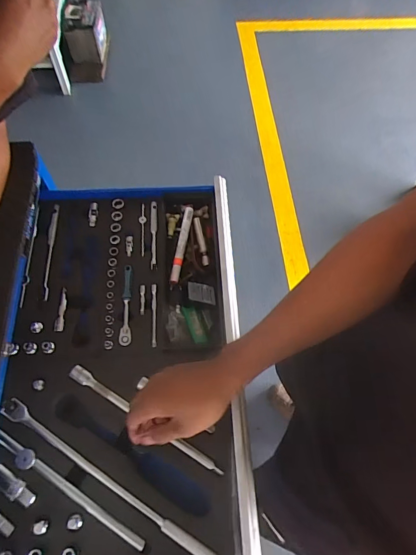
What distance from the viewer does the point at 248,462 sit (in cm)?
45.5

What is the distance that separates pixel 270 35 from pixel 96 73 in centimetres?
110.0

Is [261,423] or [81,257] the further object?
[261,423]

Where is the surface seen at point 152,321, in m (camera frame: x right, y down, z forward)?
(-0.086, 0.068, 0.571)

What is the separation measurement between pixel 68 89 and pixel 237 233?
1243 mm

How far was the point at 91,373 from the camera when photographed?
53.4cm

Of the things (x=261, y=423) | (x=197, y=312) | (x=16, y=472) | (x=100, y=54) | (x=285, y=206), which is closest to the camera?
(x=16, y=472)

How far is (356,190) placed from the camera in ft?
6.317

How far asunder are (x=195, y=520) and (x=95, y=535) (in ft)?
0.400

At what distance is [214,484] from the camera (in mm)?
475

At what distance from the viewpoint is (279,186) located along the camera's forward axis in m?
1.861

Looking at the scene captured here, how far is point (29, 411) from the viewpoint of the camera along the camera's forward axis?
0.513 meters

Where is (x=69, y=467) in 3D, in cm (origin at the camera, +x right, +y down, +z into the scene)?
(-18.1, 24.7, 48.3)

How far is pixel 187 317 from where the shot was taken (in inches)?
23.28

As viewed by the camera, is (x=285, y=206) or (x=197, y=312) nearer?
(x=197, y=312)

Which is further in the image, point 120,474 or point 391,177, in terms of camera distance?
point 391,177

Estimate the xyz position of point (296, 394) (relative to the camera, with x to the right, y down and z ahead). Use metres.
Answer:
(0.124, 0.164, 0.520)

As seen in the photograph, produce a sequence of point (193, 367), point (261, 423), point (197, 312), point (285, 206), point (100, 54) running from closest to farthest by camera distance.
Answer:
point (193, 367) → point (197, 312) → point (261, 423) → point (285, 206) → point (100, 54)

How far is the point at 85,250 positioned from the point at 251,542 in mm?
479

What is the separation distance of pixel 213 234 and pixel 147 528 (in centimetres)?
45.1

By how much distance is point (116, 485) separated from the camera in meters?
0.478

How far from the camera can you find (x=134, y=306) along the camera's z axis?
22.80 inches

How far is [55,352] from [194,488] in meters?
0.272
